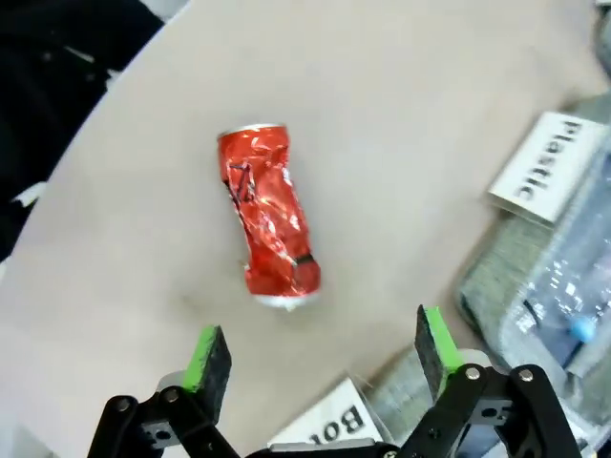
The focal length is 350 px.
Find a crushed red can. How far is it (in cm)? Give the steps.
Pixel: (268, 218)
Edge pixels: (247, 126), (290, 309)
Apparent size = sqrt((290 - 247)^2 + (309 - 126)^2) = 188 px
Real size ≈ 12.6 cm
Depth = focal length * real size / apparent size = 350 * 12.6 / 188 = 23.5 cm
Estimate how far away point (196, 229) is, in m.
0.27
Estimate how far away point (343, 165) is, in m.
0.27
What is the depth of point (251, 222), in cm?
23.1
